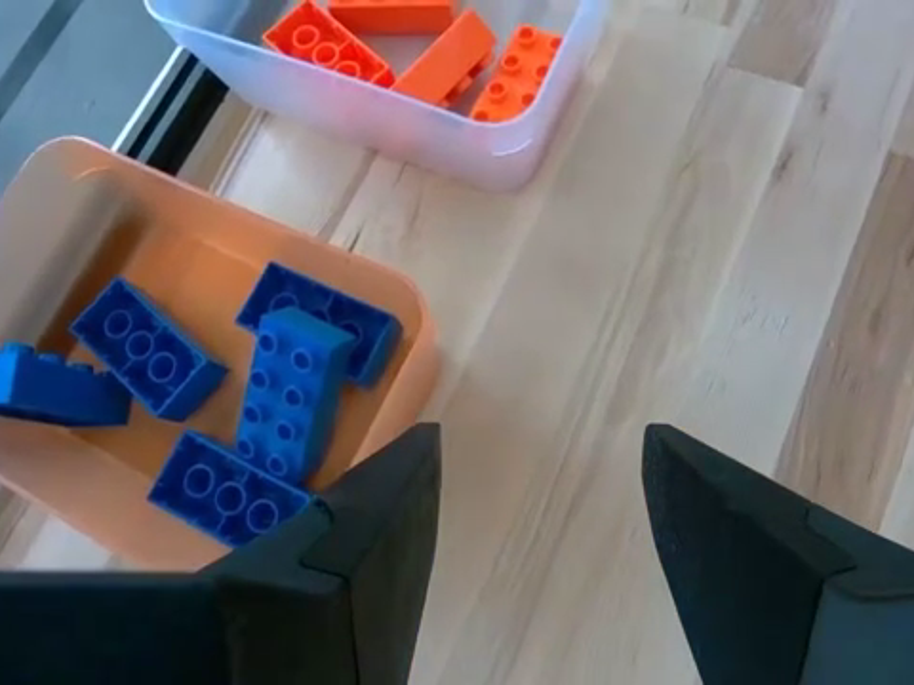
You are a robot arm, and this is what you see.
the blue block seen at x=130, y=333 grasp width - 32 mm.
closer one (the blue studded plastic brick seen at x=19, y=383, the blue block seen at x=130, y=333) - The blue studded plastic brick.
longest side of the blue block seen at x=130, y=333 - 68 mm.
